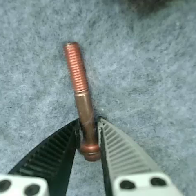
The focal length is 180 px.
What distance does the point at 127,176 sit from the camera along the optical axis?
0.076m

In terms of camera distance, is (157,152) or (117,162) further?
(157,152)

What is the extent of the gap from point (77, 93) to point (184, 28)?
0.223ft

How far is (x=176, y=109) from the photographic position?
120 mm

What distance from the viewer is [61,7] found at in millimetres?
99

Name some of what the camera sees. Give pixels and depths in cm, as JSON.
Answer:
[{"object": "copper bolt", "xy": [82, 101], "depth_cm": 11.1}]

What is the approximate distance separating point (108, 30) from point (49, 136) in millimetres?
69

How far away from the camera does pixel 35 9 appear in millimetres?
99

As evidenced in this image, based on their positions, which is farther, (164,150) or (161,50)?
(164,150)

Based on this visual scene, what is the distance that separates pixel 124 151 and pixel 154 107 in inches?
1.57

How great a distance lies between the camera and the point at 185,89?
11.4 cm

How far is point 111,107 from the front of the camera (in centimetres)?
12.0

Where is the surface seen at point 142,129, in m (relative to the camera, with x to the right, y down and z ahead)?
(0.030, 0.021, 0.126)

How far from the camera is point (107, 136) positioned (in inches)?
4.20

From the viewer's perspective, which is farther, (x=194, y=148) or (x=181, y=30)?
(x=194, y=148)

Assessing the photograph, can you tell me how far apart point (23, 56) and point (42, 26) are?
21 millimetres

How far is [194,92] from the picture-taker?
0.378 ft

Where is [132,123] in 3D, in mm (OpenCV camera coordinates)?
(23, 17, 125)
